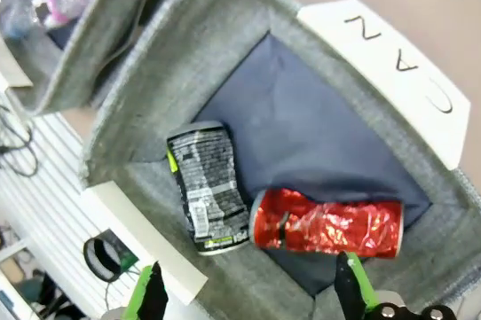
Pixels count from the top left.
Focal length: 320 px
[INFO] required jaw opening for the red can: 4.2 centimeters
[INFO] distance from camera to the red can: 27.3 centimeters
